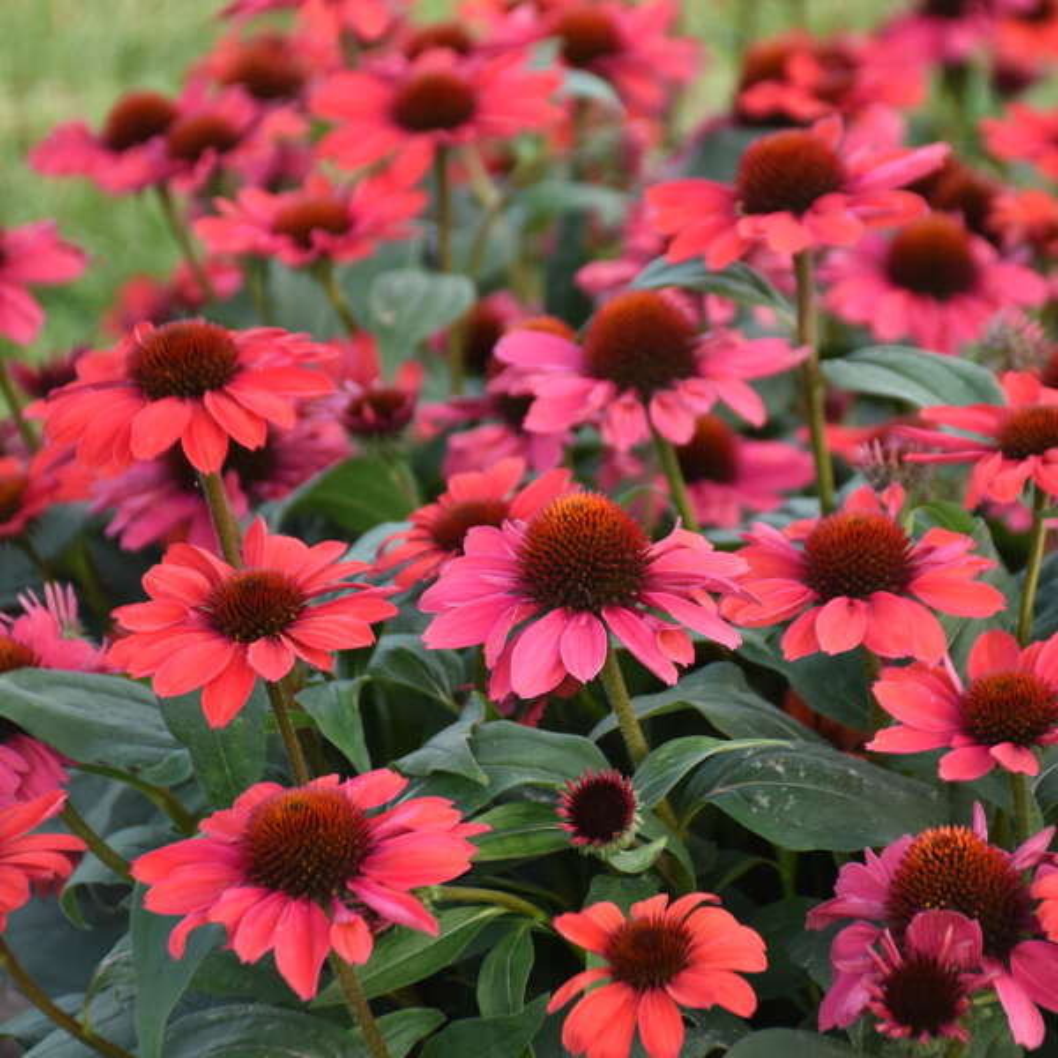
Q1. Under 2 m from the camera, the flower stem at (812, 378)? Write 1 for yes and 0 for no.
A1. 1

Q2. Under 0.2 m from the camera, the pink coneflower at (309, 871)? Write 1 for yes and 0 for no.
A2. 0

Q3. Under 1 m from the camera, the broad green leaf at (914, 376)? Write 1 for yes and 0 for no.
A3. 1

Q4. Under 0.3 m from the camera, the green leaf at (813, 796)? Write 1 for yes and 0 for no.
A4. 0

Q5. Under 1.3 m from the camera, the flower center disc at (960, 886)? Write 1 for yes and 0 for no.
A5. 1

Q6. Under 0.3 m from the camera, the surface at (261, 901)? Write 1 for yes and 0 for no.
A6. 0

